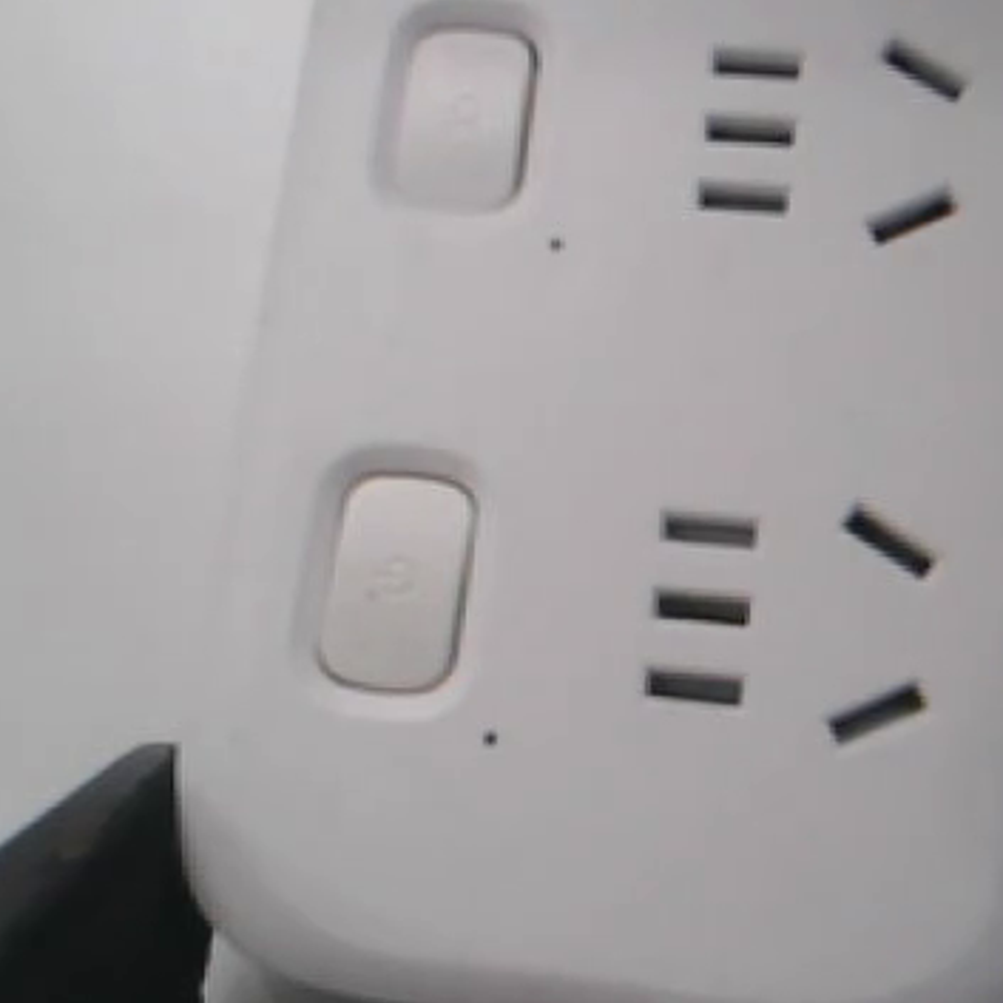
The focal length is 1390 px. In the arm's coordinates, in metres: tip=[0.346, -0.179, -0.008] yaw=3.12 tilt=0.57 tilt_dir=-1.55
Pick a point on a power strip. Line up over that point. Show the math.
Power strip: at (643, 677)
Going straight down, the gripper lands at: (628, 894)
Gap right in the picture ≈ 0.001 m
Gap up in the picture ≈ 0.017 m
Picture right, in the arm's axes = (cos(yaw), sin(yaw)) = (cos(3.12), sin(3.12)) = (-1.000, 0.022)
Picture up, in the arm's axes = (-sin(yaw), cos(yaw)) = (-0.022, -1.000)
Move = gap right · picture right + gap up · picture up = 0.001 · (-1.000, 0.022) + 0.017 · (-0.022, -1.000) = (-0.001, -0.017) m
Goal = tip + move = (0.346, -0.179) + (-0.001, -0.017) = (0.345, -0.196) m
Distance to move = √((-0.001)² + (-0.017)²) = 0.017 m
Lined up already (within 0.02 m)? 0.017 < 0.02, so yes
